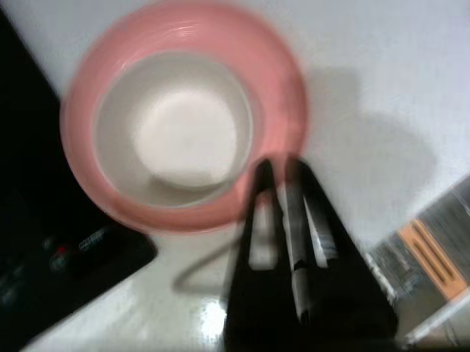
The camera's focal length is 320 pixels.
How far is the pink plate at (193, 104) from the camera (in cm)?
26.2
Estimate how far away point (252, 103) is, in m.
0.28
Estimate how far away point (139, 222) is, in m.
0.25
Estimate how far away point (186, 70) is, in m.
0.28
